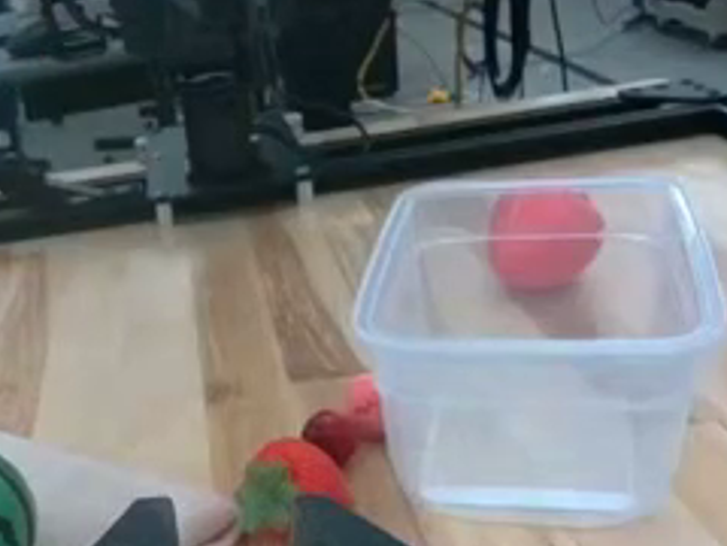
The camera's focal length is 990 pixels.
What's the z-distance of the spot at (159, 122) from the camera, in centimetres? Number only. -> 81.8
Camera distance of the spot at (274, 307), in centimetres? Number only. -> 58.9
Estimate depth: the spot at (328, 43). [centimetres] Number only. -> 116.8
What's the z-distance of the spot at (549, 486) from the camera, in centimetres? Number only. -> 38.0
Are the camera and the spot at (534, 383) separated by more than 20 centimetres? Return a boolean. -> True
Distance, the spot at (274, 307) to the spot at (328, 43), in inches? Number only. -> 25.3
